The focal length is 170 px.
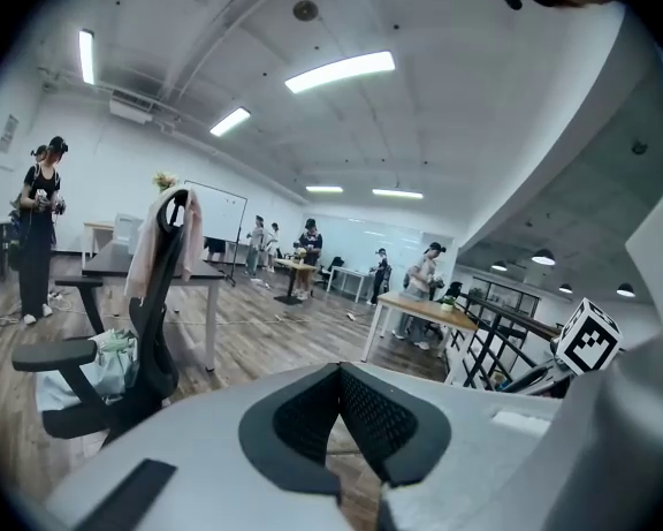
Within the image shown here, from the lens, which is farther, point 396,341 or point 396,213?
point 396,213

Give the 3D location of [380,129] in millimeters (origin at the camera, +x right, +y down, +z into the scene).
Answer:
(934, -2697, 2886)

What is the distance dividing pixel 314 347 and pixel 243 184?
16.309 ft

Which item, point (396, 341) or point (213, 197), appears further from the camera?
point (213, 197)

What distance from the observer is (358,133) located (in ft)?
10.932

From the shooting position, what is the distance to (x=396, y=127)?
9.200 feet

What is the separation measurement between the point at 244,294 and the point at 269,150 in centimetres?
450.0

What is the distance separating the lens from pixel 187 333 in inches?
54.11

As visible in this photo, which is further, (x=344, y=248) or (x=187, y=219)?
(x=344, y=248)

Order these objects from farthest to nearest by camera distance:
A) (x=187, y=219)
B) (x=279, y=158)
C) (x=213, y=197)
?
(x=279, y=158) > (x=213, y=197) > (x=187, y=219)

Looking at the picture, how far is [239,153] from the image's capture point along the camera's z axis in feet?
12.499

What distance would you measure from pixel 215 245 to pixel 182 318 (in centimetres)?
227.7

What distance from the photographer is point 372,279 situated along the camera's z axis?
16.281 ft

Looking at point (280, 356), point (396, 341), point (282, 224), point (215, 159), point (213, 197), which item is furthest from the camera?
point (282, 224)

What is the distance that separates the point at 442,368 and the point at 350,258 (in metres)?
4.160

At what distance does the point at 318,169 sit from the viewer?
209.86 inches

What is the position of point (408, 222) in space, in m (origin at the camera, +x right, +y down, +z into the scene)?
(2.216, -1.261, 4.742)

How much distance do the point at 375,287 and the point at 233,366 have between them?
3.998m

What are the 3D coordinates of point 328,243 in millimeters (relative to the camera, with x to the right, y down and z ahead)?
(-104, -766, 6039)

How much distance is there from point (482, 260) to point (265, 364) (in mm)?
7221

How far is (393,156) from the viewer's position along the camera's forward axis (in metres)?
3.718

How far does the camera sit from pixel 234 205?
317.6 centimetres

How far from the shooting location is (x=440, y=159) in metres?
3.184
